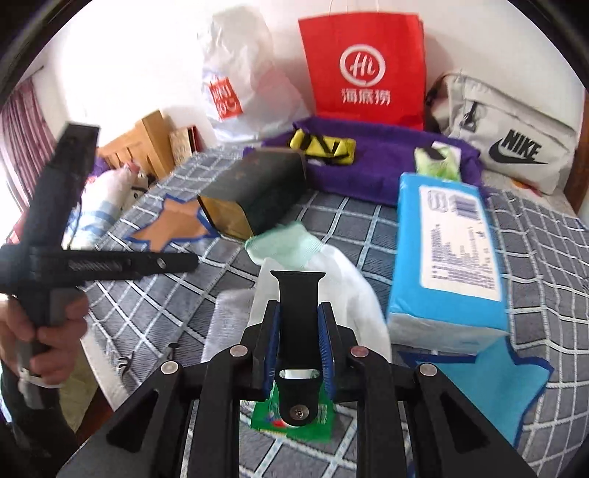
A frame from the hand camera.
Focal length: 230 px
### How much depth separates the black strap located at (299, 313) from the white glove located at (331, 279)? No need to be exact.
3 inches

### How far does the point at (421, 188) lie from the point of view of this shot?
(A) 7 inches
(B) 4 inches
(A) 7 inches

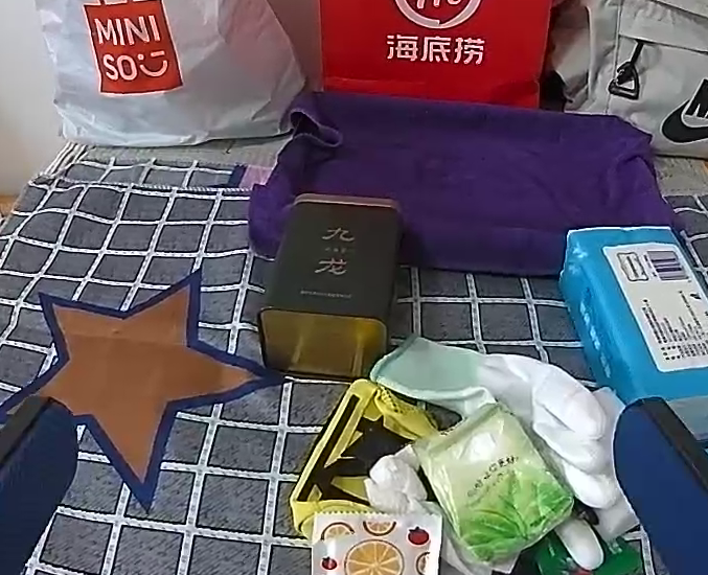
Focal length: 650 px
### How much depth separates the point at (311, 476) from the checked cloth located at (150, 247)?
(A) 51 inches
(B) 7 inches
(C) 26 inches
(D) 13 inches
(B) 7 inches

### How far does the point at (321, 489) lie from the point of view of this shot?
(A) 13 inches
(B) 9 inches
(A) 13 inches

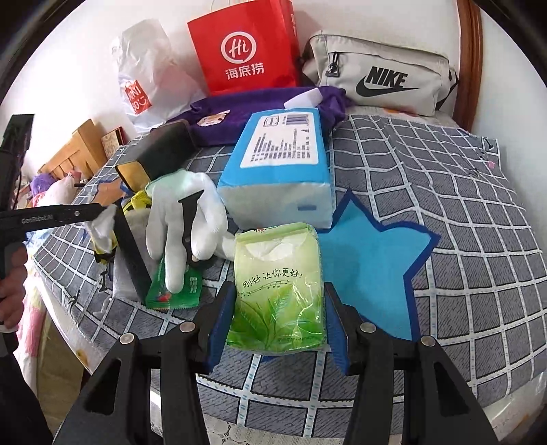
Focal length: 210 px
### How far does the green wrapper located at (191, 290) lie from the point of view of this shot?
(A) 3 inches
(B) 6 inches
(B) 6 inches

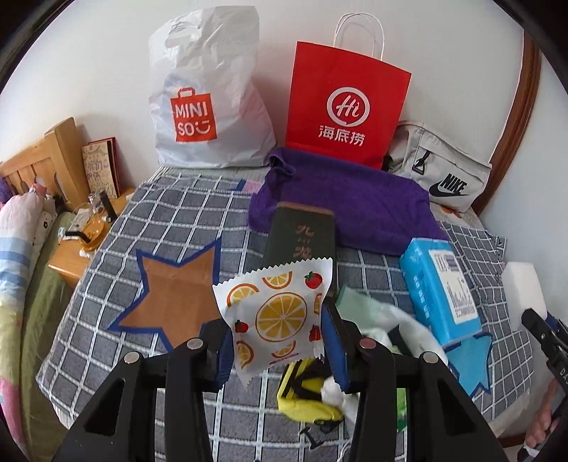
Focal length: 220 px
### How far does the white Miniso plastic bag located at (206, 103) lie from the point of view of this shot?
(A) 6 inches
(B) 11 inches
(C) 3 inches
(B) 11 inches

